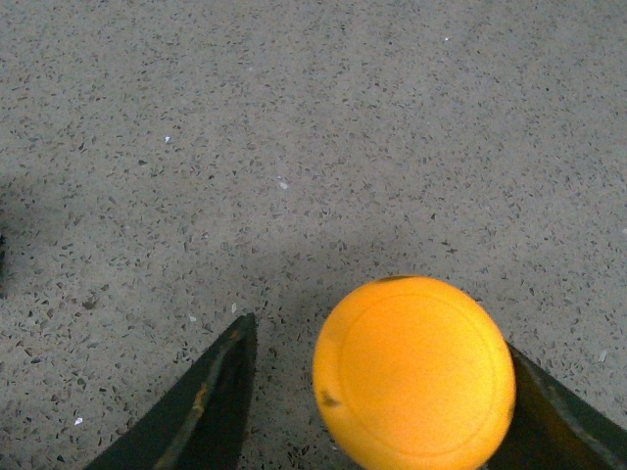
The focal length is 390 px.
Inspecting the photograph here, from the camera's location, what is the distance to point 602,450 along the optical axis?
0.199ft

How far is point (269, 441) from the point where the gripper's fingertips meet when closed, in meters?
0.06

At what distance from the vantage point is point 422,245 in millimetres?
171

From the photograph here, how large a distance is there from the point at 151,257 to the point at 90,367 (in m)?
0.04

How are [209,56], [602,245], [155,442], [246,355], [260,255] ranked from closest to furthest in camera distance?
1. [155,442]
2. [246,355]
3. [260,255]
4. [602,245]
5. [209,56]

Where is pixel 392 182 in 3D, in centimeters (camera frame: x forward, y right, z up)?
(18.5, 3.7, 2.7)

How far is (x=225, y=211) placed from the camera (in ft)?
0.55

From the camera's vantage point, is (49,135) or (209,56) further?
(209,56)

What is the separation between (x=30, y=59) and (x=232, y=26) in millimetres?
104

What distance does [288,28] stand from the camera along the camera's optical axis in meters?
0.23

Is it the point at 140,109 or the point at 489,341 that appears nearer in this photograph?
the point at 489,341

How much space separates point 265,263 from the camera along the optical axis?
0.519 feet

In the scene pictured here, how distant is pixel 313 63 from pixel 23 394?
7.82 inches

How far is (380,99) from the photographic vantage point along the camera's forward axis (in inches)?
8.26

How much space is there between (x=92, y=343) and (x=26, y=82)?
137 mm

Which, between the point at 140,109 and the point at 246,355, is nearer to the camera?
the point at 246,355

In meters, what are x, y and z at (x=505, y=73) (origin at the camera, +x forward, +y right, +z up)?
(0.233, 0.115, 0.100)

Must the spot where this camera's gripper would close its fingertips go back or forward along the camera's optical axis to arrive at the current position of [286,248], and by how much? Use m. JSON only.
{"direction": "forward", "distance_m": 0.061}

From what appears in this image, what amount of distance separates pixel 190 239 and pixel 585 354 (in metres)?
0.17

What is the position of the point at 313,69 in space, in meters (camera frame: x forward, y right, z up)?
(0.214, 0.000, 0.095)

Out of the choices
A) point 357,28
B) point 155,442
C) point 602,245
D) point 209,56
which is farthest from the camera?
point 357,28

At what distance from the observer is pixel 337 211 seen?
0.17m

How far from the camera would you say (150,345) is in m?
0.14

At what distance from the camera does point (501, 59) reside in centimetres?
23.9

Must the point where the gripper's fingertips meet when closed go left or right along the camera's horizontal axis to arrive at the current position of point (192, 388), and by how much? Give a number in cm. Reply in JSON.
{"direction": "left", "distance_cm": 3.1}

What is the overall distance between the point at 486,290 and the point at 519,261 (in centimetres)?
2.4

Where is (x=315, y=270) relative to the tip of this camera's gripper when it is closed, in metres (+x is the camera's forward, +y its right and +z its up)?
(0.058, -0.008, 0.009)
